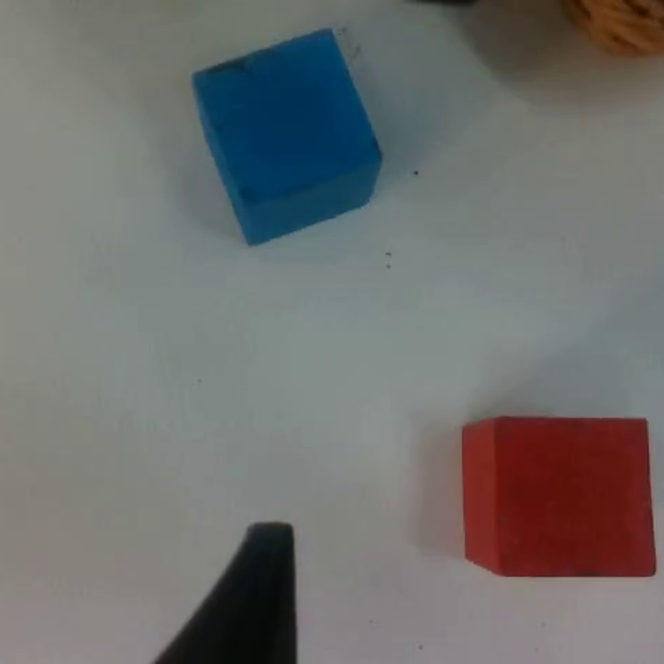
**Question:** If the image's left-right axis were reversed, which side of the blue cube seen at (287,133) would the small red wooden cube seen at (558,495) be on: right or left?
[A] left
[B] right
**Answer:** A

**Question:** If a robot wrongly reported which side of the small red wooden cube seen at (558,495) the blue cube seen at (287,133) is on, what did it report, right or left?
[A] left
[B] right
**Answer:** B

